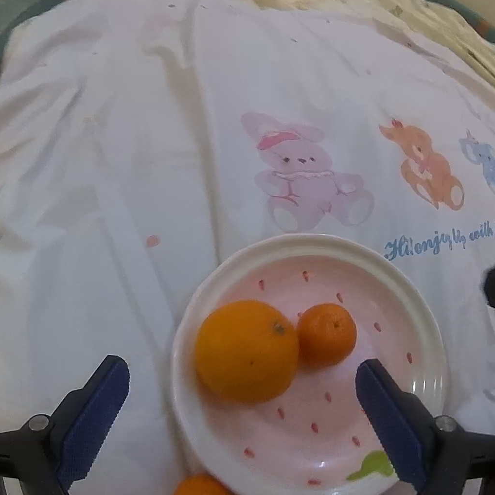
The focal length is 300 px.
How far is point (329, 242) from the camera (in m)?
0.227
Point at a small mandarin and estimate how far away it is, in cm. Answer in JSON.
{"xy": [327, 334], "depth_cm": 18.5}
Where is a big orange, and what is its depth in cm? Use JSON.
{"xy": [247, 350], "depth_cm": 15.6}
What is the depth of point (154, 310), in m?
0.201
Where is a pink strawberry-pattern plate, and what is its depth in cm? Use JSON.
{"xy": [430, 336], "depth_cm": 20.0}
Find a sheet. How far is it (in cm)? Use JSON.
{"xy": [143, 185], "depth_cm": 23.9}
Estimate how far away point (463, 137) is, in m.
0.334
